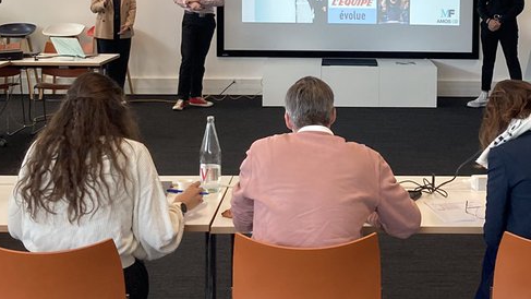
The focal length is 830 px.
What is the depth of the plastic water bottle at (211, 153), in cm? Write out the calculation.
Edge pixels: (210, 115), (210, 192)
Real size ≈ 33.0 cm
Apparent size = 192 − 115 = 77 px
Distance from the camera = focal length × real size ÷ apparent size = 830 × 33.0 ÷ 77 = 355.7 cm
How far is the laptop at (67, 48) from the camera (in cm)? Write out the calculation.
Edge pixels: (49, 36), (85, 57)
Real size ≈ 40.3 cm
Apparent size = √((85 − 49)² + (57 − 36)²) = 42 px
Distance from the camera = focal length × real size ÷ apparent size = 830 × 40.3 ÷ 42 = 796.4 cm
